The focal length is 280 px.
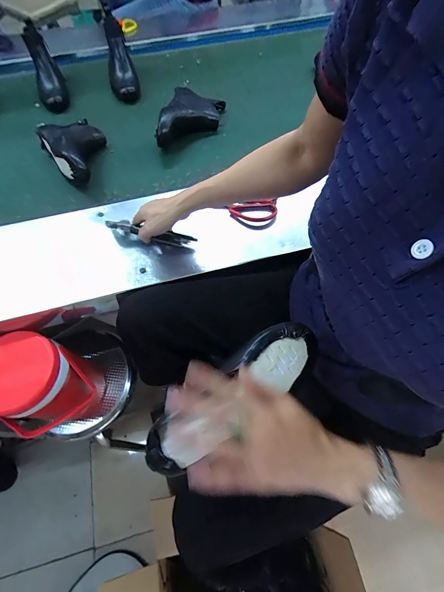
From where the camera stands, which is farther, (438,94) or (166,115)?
(166,115)

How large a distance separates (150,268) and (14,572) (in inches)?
46.24

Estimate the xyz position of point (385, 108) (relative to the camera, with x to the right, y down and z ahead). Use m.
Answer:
(0.105, -0.121, 0.178)

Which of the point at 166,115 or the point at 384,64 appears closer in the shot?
the point at 384,64

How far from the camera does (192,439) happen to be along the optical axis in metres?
0.29

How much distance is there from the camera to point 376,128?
184 millimetres

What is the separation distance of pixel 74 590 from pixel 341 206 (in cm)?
132.3

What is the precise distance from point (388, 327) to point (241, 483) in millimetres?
185

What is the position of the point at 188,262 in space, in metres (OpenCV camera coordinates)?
(-0.065, -0.067, 0.544)

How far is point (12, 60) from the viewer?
34.37 inches

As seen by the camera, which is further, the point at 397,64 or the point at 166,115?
the point at 166,115

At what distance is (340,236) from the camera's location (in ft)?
0.70

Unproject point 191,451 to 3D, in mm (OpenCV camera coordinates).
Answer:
(-32, 161, 285)

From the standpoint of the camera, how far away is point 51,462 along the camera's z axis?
3.414ft

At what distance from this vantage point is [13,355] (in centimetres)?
48.8

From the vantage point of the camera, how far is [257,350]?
0.33 meters

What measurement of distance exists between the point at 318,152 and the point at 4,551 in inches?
58.35

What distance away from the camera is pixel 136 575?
72.0cm

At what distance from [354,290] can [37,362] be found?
52.4cm

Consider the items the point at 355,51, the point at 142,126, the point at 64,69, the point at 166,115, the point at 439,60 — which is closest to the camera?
the point at 439,60

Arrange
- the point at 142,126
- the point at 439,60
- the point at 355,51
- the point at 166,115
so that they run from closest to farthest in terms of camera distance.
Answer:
1. the point at 439,60
2. the point at 355,51
3. the point at 166,115
4. the point at 142,126

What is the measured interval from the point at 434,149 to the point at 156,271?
453 millimetres

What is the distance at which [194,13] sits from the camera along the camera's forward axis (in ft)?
3.45
